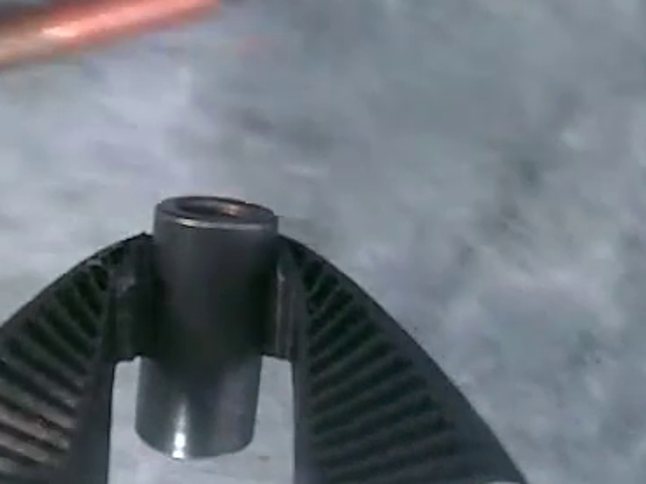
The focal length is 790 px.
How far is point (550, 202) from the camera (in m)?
0.15
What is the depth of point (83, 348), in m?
0.10
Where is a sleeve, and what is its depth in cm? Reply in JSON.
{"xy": [206, 344], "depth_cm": 11.6}
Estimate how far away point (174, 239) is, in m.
0.12
